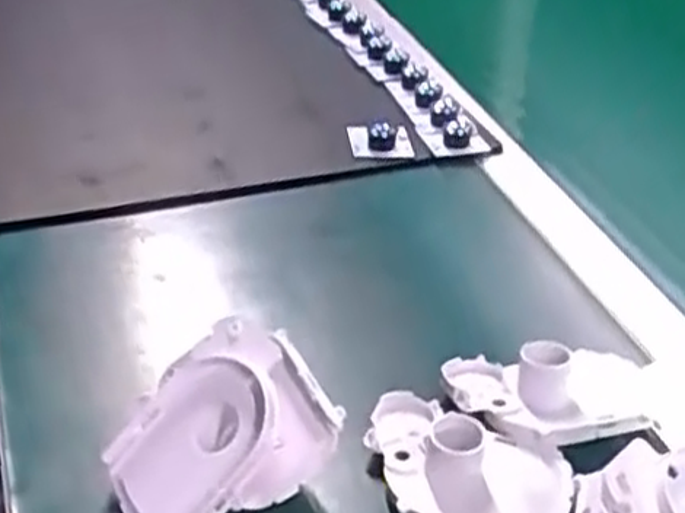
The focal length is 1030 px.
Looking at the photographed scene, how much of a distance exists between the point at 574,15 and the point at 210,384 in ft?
3.66

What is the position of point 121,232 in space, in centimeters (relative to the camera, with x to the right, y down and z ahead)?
(-13.8, -1.5, 65.0)

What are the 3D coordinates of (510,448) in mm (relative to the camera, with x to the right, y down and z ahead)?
(81, 92, 486)

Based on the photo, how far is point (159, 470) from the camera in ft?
1.50

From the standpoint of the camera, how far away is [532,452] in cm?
48.1

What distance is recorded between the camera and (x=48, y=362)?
0.56 meters

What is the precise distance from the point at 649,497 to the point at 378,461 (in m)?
0.13

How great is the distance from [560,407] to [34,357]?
0.927ft

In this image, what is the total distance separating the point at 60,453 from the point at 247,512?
0.365 feet

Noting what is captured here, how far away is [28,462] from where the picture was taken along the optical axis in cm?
50.5

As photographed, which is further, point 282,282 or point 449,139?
point 449,139

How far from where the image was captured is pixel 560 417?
49.9 cm

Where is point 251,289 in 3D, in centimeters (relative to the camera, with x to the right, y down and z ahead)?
(-5.3, 1.9, 59.5)

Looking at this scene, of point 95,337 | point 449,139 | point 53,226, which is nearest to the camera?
point 95,337

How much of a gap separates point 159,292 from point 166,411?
14.7 centimetres

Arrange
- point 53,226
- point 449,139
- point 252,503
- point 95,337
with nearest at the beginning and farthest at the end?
1. point 252,503
2. point 95,337
3. point 53,226
4. point 449,139

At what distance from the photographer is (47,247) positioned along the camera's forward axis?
2.089 ft

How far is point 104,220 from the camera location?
65.4cm

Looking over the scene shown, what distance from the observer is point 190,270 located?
61.4 cm

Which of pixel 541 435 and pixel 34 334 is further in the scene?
pixel 34 334

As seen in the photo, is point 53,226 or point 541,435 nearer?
point 541,435

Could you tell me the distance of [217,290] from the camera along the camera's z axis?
0.60 m

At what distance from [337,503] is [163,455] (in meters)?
0.08
